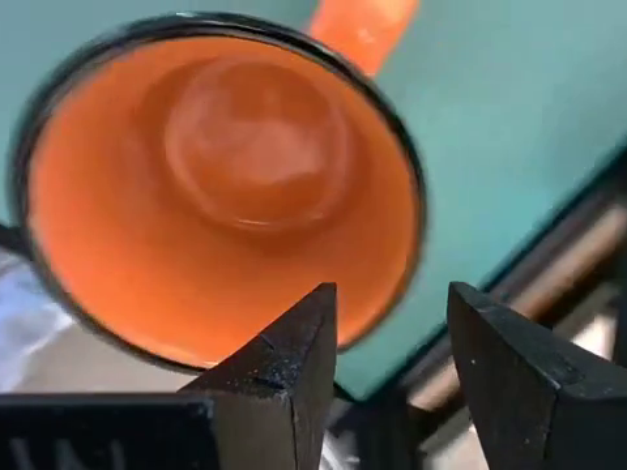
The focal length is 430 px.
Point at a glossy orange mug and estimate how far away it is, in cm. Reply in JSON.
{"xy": [217, 182], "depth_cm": 18.9}
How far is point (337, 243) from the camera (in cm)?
17.6
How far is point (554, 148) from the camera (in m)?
0.206
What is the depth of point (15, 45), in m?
0.171
